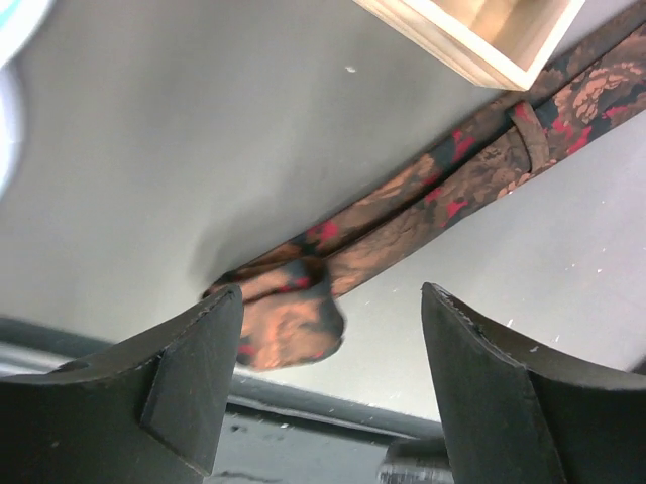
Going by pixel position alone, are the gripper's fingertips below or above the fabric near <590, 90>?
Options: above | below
below
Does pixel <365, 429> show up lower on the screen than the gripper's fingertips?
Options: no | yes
yes
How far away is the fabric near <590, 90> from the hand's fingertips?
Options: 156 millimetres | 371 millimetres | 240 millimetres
240 millimetres
